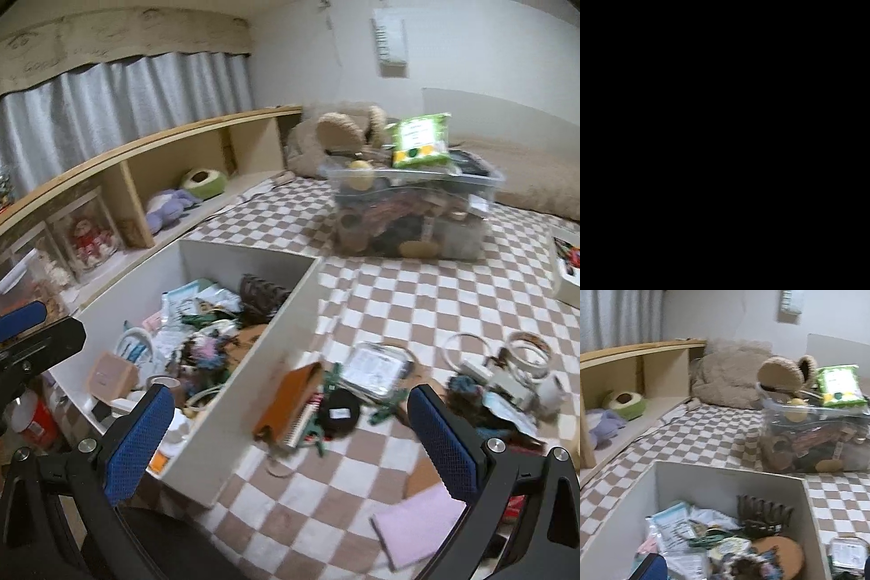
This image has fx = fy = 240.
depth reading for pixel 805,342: 124.7cm.
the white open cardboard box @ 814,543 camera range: 25.0cm.
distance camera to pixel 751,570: 24.0cm.
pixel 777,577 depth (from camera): 21.7cm.
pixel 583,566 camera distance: 19.0cm.
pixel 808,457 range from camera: 61.3cm.
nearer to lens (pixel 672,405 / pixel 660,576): Pixel 660,576.
